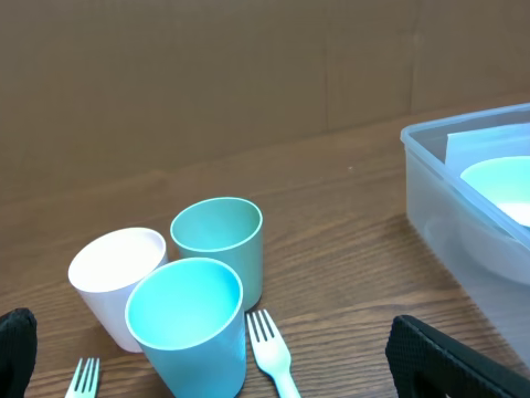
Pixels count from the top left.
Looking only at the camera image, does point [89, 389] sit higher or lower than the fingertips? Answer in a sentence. Point [89, 389] is lower in the camera image.
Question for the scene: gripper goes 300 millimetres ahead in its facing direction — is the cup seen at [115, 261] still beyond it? no
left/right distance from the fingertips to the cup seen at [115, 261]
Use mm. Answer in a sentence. To line the gripper up with the cup seen at [115, 261], it needs to move 84 millimetres to the left.
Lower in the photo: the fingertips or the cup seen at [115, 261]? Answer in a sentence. In the photo, the fingertips appear lower than the cup seen at [115, 261].
